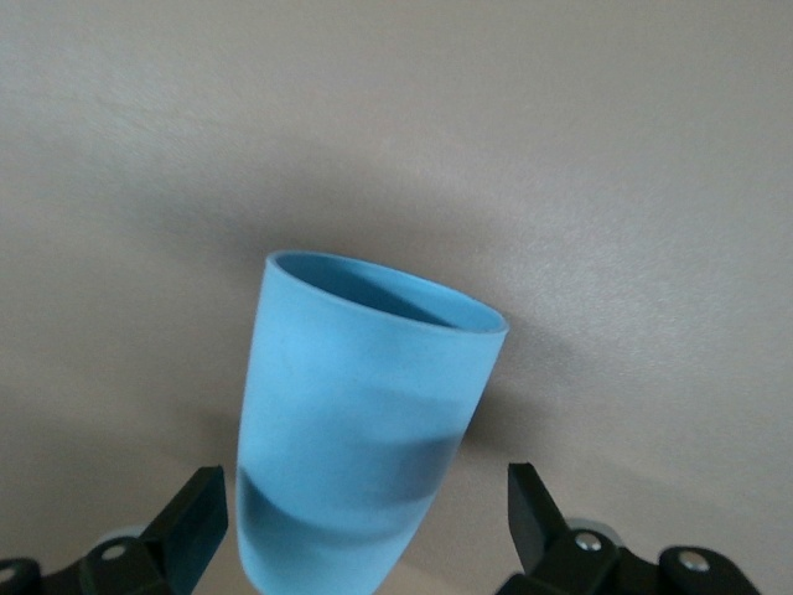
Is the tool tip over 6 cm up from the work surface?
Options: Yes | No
No
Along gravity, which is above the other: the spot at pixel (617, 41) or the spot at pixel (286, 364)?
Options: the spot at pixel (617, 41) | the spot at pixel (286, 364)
the spot at pixel (286, 364)
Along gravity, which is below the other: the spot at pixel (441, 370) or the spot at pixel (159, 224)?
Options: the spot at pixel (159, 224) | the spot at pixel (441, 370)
the spot at pixel (159, 224)
